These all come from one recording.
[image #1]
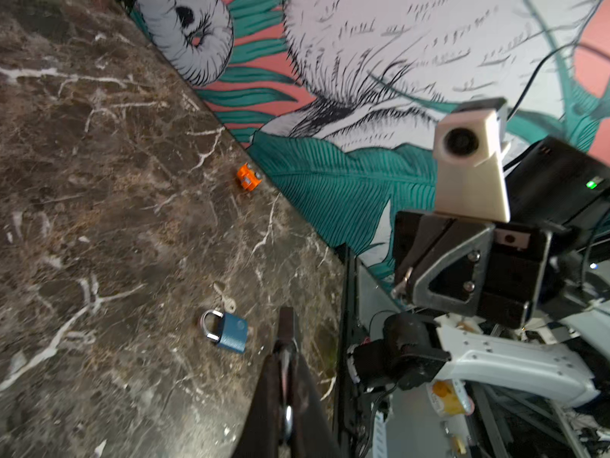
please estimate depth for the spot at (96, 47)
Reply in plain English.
Close to 35 centimetres.
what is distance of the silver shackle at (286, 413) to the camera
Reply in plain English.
Roughly 7 centimetres.
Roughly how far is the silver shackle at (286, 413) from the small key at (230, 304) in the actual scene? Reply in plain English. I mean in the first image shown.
Roughly 28 centimetres in a straight line.
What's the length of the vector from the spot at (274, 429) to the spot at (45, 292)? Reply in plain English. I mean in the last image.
Around 24 centimetres.
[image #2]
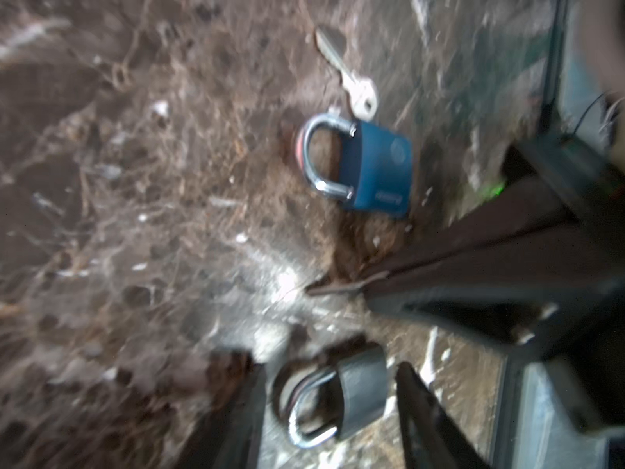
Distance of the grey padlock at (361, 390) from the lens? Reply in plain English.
About 11 centimetres from the camera.
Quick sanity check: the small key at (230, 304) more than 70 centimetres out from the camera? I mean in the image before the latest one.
no
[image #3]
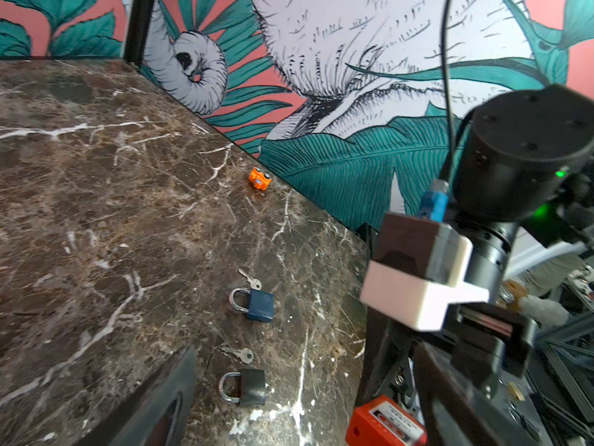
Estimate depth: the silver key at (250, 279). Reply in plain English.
I'd estimate 38 centimetres.
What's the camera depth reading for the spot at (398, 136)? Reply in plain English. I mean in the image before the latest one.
The spot at (398, 136) sits about 12 centimetres away.
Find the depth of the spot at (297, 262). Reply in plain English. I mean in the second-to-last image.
Somewhere near 11 centimetres.
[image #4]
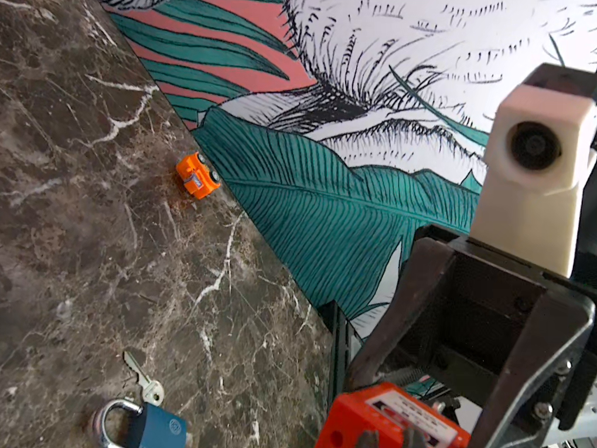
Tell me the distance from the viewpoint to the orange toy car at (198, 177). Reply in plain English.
47 centimetres from the camera.
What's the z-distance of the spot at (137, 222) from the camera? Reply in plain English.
It's 39 centimetres away.
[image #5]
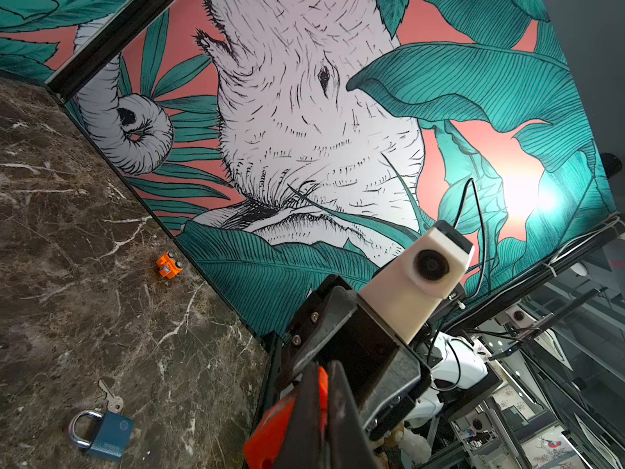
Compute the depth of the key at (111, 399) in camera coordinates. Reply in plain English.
It's 33 centimetres away.
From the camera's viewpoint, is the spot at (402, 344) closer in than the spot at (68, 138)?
yes
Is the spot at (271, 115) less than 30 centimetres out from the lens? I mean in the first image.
no
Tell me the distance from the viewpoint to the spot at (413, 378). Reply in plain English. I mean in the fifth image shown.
Looks like 17 centimetres.
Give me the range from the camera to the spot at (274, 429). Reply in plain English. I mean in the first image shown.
It's 6 centimetres away.
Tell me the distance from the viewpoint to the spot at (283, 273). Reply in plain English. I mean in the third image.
Estimated at 42 centimetres.
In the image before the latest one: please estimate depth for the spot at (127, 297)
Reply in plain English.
Maybe 34 centimetres.
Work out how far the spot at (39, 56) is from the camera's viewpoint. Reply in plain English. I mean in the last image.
That's 51 centimetres.
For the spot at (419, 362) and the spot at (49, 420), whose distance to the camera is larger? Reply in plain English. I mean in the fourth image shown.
I'd go with the spot at (49, 420).
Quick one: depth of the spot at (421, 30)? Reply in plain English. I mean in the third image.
The spot at (421, 30) sits about 48 centimetres away.
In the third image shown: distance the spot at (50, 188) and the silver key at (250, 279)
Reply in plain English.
The distance is about 26 centimetres.
